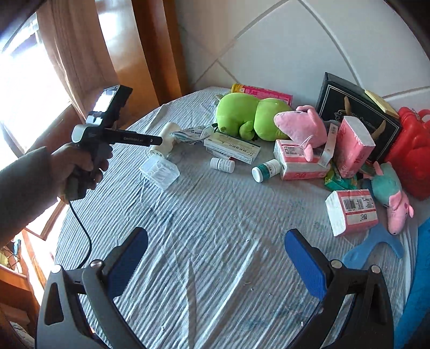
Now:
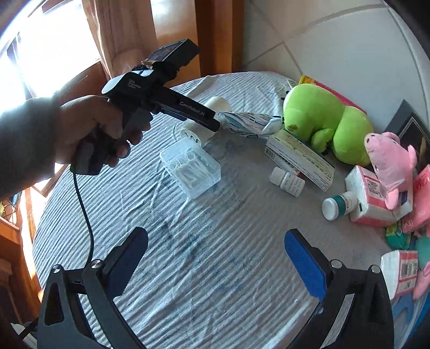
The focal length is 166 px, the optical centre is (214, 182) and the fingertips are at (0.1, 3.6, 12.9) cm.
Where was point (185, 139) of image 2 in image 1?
[153, 156]
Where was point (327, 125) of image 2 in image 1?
[247, 119]
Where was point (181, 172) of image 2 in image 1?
[155, 176]
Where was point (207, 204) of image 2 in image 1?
[174, 191]
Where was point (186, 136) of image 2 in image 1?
[153, 154]
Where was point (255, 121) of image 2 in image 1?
[195, 132]
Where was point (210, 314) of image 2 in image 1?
[189, 258]
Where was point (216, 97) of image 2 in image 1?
[169, 122]
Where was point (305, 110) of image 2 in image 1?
[228, 114]
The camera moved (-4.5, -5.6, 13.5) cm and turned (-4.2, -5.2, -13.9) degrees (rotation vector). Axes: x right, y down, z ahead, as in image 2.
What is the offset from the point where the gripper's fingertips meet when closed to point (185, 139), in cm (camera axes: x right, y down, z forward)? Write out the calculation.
In image 1: (153, 156)
Lens distortion: small
Corrected for the turn = (153, 156) rotated by (4.2, 5.2, 13.9) degrees = (178, 132)
Shift in x = 178 - 185 = -7 px, too small to triangulate
Depth by eye ≈ 26.1 cm
Right of the camera ≈ -4.7 cm
Down from the camera ≈ -6.9 cm
From the fingertips = (right, down, depth) - fingertips = (-4.7, -6.9, 26.1) - (0.1, 3.6, 12.9) = (-4.8, -10.5, 13.2) cm
Between the fingers? no
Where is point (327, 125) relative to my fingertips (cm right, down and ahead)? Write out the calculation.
In image 1: (247, 119)
Lens distortion: too large to triangulate
Depth by eye ≈ 22.9 cm
Right of the camera ≈ 19.7 cm
Down from the camera ≈ -9.9 cm
From the fingertips = (right, down, depth) - fingertips = (19.7, -9.9, 22.9) - (0.1, 3.6, 12.9) = (19.6, -13.5, 10.0) cm
Between the fingers? no
